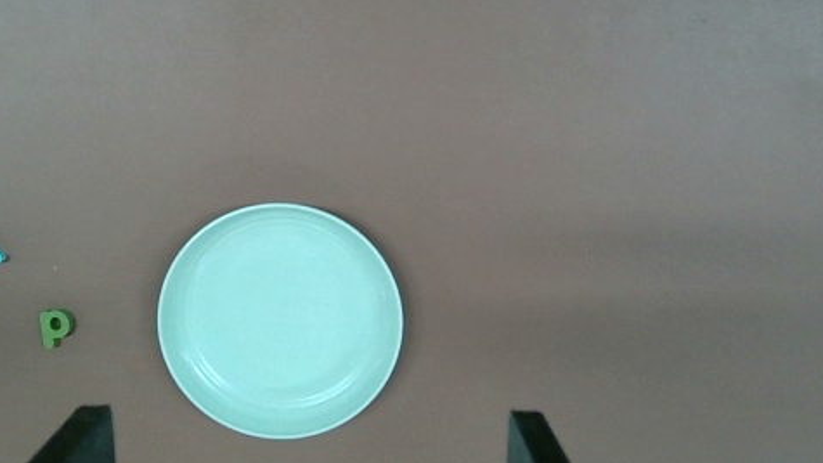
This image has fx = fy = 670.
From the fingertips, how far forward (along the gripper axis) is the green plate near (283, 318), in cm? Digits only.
39.0
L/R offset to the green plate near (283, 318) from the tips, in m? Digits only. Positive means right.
-0.051
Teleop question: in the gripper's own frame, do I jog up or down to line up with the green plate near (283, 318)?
down
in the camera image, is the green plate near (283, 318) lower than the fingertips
no
